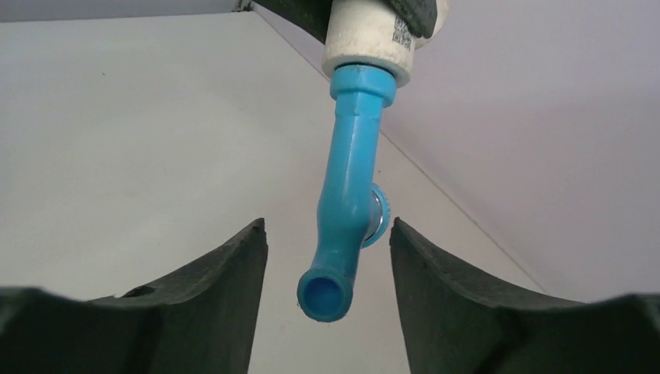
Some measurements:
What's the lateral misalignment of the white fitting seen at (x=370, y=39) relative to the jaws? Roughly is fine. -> Right: 15 mm.
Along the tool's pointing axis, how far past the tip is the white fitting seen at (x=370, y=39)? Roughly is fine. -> 38 mm.
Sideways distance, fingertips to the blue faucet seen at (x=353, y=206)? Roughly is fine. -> Right: 9 mm.
